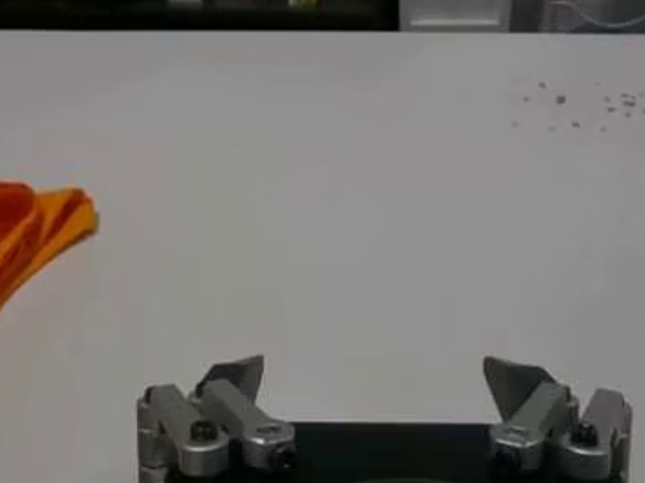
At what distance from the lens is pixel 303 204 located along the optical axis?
409mm

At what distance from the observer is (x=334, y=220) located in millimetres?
391

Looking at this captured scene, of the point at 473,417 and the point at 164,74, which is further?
the point at 164,74

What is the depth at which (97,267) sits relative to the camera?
1.245 ft

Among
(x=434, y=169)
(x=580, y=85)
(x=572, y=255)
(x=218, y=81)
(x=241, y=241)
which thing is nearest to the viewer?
(x=572, y=255)

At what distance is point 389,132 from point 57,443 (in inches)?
12.71

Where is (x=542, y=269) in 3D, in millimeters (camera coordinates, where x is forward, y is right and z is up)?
(334, 130, -17)

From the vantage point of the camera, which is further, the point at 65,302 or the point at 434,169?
the point at 434,169

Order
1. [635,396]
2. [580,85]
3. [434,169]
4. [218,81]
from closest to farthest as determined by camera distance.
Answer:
1. [635,396]
2. [434,169]
3. [580,85]
4. [218,81]

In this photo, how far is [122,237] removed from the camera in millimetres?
402

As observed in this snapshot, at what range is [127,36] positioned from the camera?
71.3 centimetres

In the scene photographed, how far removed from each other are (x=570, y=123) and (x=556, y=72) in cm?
9.6

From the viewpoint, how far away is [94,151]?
49.8 cm

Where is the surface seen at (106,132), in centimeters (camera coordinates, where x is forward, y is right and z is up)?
(52.5, -19.4, 9.8)

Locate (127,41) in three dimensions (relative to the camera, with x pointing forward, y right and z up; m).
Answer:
(0.702, -0.236, 0.243)

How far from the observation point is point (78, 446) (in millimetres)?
279

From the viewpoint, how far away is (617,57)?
0.54 m

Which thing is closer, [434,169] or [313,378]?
[313,378]

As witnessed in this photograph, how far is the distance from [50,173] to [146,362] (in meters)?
0.24

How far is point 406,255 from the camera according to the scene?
0.36 metres

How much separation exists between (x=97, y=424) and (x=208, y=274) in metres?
0.11

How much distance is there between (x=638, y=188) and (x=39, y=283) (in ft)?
1.32

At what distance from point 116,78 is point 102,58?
69 millimetres
